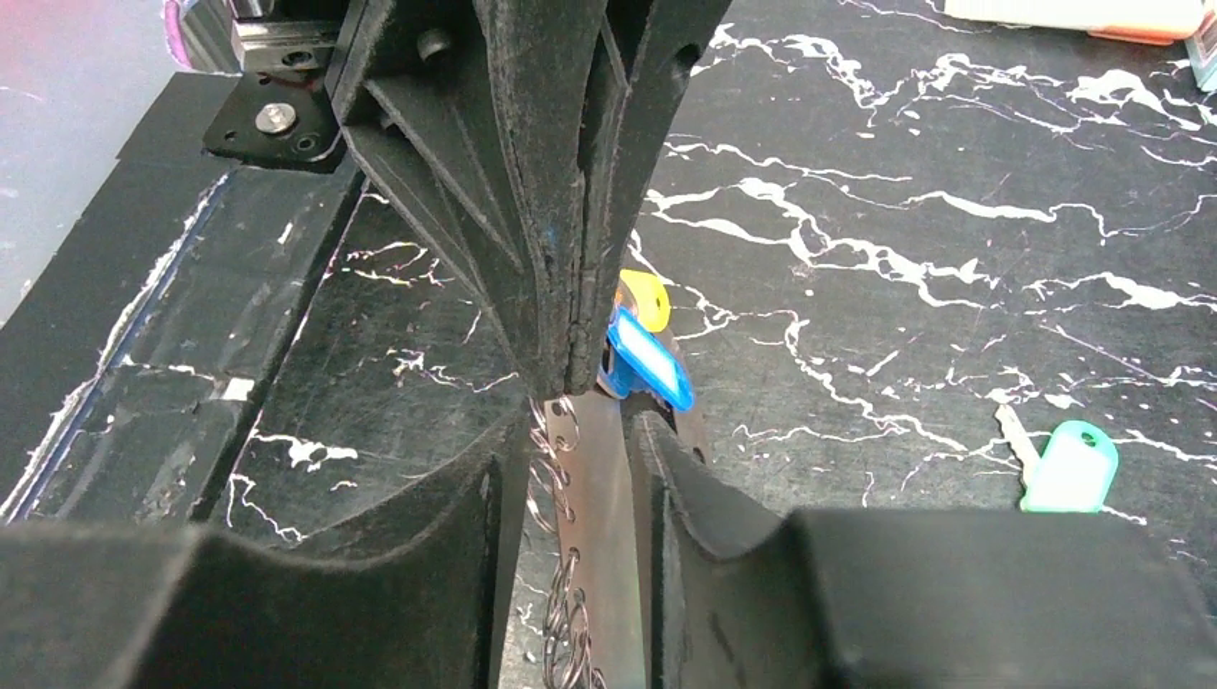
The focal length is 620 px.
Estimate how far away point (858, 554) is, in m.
0.033
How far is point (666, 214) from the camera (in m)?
0.281
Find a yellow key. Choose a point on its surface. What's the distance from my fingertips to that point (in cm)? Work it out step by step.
Where the fingertips would meet: at (576, 424), depth: about 14.9 cm
Yellow key: at (645, 286), depth: about 25.0 cm
Forward = object depth - fingertip depth = 25.0 - 14.9 = 10.1 cm
Right of the fingertips: about 2.2 cm
Down from the fingertips: about -4.3 cm
Distance = sqrt(forward^2 + right^2 + down^2) = sqrt(10.1^2 + 2.2^2 + (-4.3)^2) = 11.2 cm
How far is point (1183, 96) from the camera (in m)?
0.306
